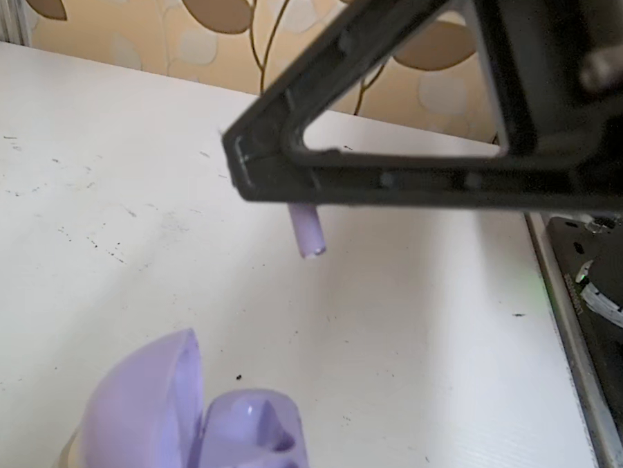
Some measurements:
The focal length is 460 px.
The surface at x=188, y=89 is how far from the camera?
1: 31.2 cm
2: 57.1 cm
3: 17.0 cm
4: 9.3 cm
2: 57.1 cm
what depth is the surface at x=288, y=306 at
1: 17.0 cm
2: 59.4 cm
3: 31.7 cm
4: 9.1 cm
3: 31.7 cm
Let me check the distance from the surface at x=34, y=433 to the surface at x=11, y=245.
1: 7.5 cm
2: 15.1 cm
2: 15.1 cm
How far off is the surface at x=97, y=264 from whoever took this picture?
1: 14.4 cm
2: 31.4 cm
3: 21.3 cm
2: 31.4 cm
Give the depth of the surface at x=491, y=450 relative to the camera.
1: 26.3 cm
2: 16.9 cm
1: 26.3 cm
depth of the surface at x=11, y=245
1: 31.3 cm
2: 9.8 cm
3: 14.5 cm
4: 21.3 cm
1: 31.3 cm
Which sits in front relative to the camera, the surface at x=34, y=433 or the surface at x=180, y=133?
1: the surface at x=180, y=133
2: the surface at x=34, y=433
2: the surface at x=34, y=433
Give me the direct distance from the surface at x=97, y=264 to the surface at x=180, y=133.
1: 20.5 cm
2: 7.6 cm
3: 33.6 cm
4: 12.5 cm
1: 20.5 cm
